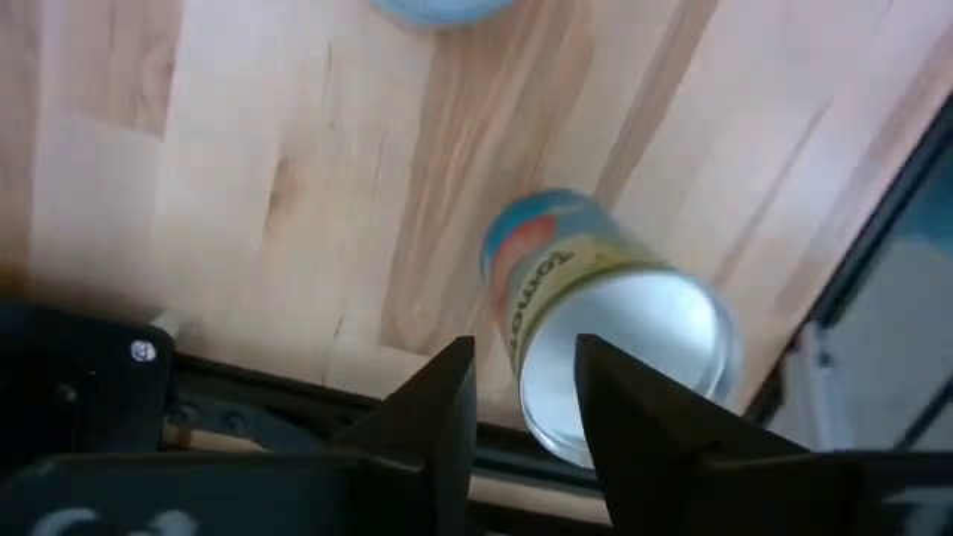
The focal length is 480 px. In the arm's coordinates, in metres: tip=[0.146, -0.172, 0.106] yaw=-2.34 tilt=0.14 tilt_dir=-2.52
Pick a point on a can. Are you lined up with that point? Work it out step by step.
Can: pixel (577, 280)
Where the gripper would land: (468, 219)
Offset right in the picture ≈ 0.023 m
Offset up in the picture ≈ 0.004 m
Picture right, in the arm's axes = (cos(yaw), sin(yaw)) = (cos(-2.34), sin(-2.34)) = (-0.696, -0.718)
Picture up, in the arm's axes = (-sin(yaw), cos(yaw)) = (0.718, -0.696)
Move = offset right × picture right + offset up × picture up = 0.023 × (-0.696, -0.718) + 0.004 × (0.718, -0.696) = (-0.013, -0.019) m
Target = tip + move = (0.146, -0.172) + (-0.013, -0.019) = (0.133, -0.191) m
Length of the move = √((-0.013)² + (-0.019)²) = 0.023 m
Lined up (within 0.02 m)? 0.023 ≥ 0.02, so no
